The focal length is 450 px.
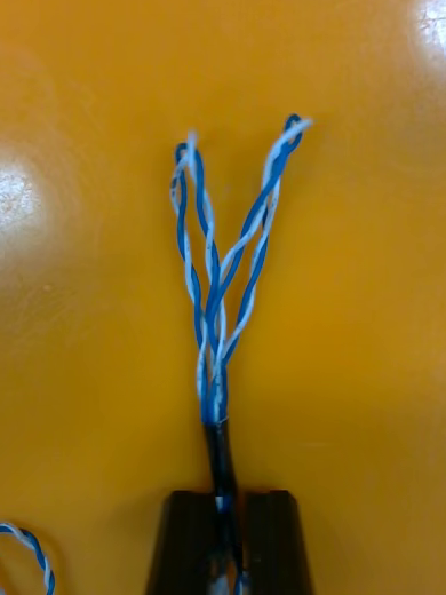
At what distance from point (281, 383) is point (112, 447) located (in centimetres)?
3.9

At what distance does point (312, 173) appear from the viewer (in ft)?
0.270

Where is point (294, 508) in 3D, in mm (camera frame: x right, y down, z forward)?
(15, 43, 93)

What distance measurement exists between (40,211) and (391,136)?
66 millimetres

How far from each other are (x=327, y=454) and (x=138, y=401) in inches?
1.65

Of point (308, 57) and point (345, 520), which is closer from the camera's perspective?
point (308, 57)

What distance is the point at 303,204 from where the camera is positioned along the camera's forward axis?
0.084 m

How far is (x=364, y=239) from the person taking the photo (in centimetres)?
8.5

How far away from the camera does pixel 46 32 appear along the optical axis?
7.7 cm

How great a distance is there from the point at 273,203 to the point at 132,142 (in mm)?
28

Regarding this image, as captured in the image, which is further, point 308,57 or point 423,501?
point 423,501

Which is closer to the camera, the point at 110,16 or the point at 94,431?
the point at 110,16

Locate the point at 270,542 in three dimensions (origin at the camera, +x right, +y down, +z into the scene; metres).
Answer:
(0.009, 0.046, 0.085)

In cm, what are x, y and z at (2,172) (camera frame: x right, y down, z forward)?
(-4.1, -2.3, 8.3)

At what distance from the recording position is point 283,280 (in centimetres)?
8.8

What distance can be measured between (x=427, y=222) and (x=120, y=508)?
0.088 metres

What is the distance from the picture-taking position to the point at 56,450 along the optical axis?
0.098 m

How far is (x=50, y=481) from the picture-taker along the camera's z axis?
10.0 centimetres

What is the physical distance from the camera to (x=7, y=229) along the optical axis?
0.086 meters

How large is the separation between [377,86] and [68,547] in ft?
0.382

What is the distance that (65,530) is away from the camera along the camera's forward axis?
4.06 inches
